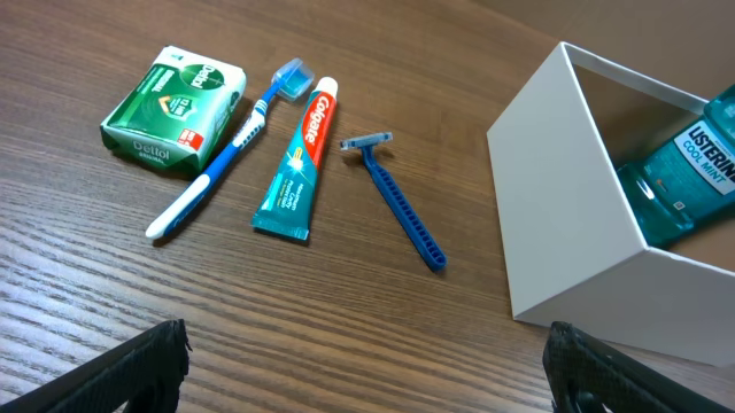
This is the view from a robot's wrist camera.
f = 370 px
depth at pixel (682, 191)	0.301 m
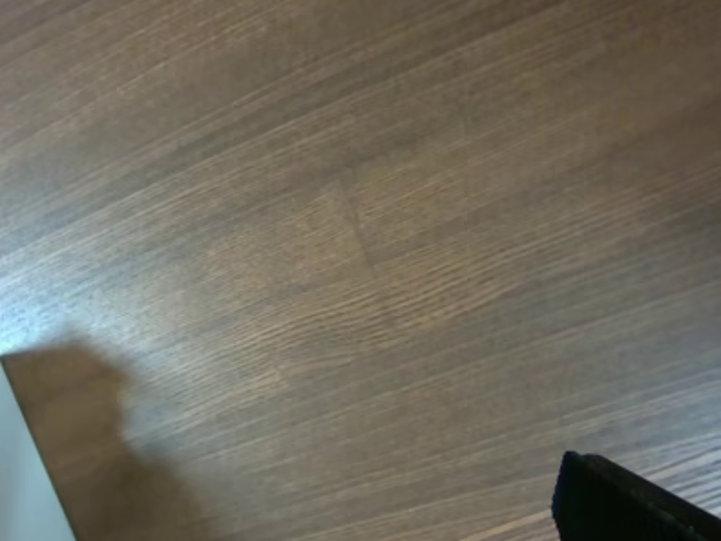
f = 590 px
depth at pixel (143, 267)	0.365 m
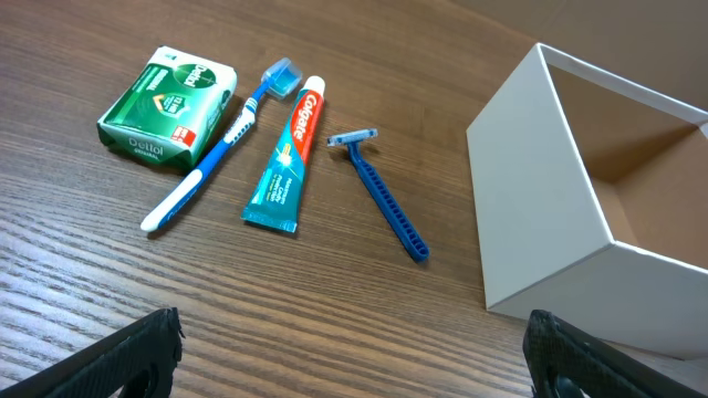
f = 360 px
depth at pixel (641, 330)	0.247 m
